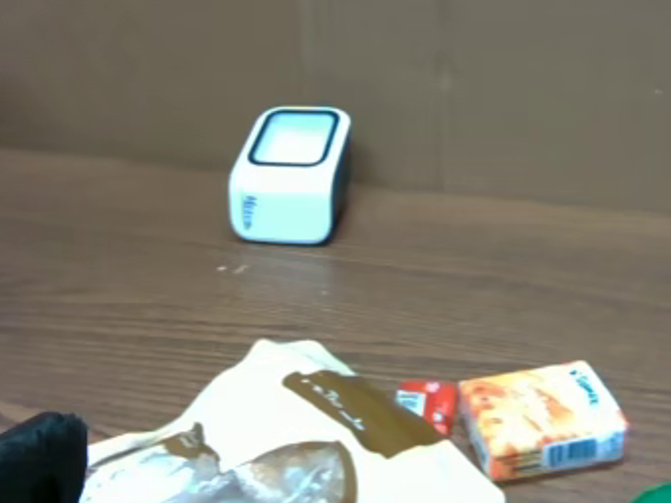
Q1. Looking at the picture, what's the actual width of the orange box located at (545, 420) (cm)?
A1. 5.4 centimetres

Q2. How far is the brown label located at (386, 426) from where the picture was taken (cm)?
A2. 32.1 centimetres

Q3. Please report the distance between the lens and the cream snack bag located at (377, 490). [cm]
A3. 28.0 centimetres

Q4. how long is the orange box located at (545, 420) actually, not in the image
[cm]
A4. 7.8 centimetres

